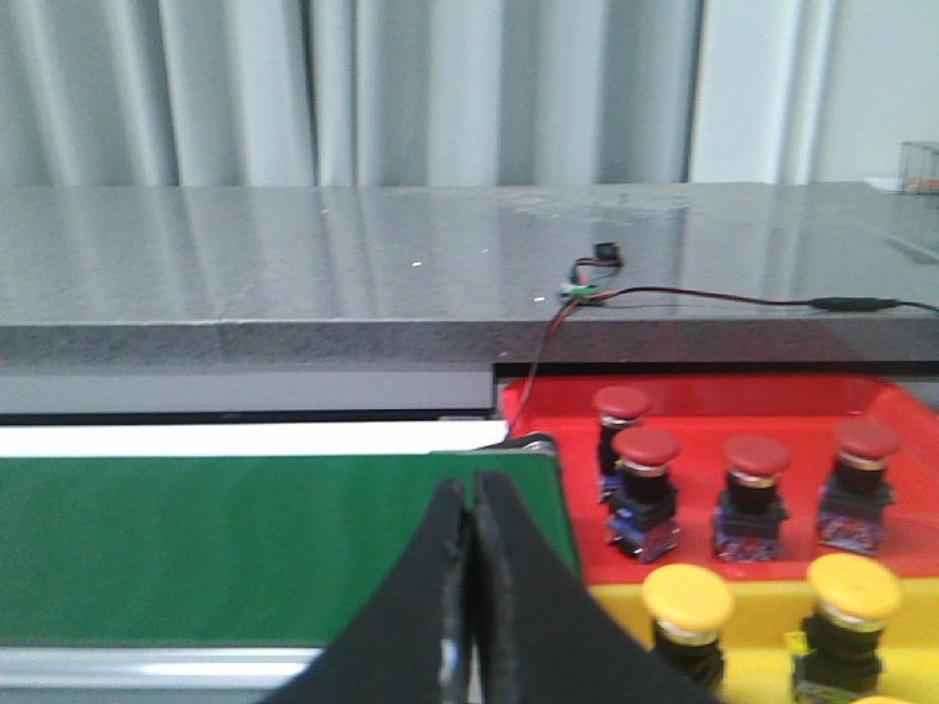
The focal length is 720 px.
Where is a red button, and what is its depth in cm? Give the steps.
Location: (643, 446)
Opposite edges: (614, 446), (680, 446)
Size in the image = 680 - 614 = 66 px
Physical size ≈ 3.8 cm
Depth = focal length * physical size / size in the image = 720 * 3.8 / 66 = 41.5 cm
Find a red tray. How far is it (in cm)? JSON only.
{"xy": [794, 409], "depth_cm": 61.1}
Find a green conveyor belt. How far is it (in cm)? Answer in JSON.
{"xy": [141, 550], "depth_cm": 35.8}
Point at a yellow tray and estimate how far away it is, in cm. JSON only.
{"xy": [771, 609], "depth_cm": 37.9}
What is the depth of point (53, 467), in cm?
42.8
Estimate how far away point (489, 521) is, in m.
0.095
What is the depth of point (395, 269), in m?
0.719
